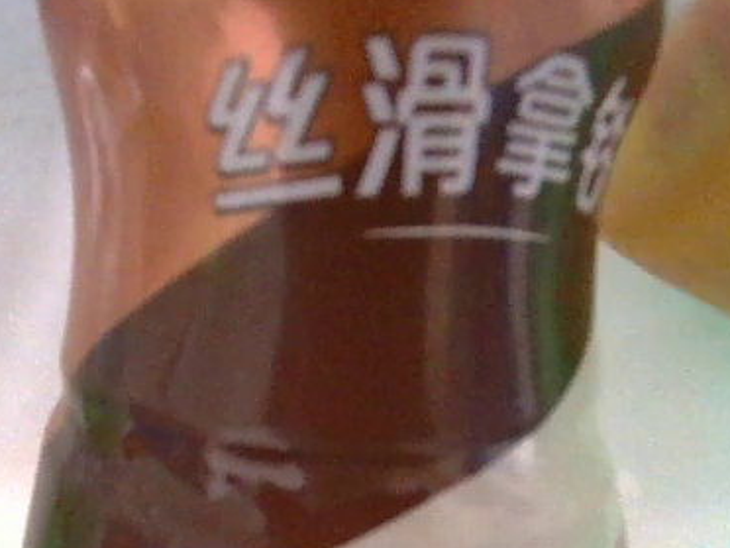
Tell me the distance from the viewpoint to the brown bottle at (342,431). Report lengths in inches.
2.4 in
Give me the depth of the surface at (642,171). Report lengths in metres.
0.093 m
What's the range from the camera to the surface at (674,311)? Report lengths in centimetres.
9.2 cm
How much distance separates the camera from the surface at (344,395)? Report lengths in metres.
0.062 m
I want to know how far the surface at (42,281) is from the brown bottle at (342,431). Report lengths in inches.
1.8 in
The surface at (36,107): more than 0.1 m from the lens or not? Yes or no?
no
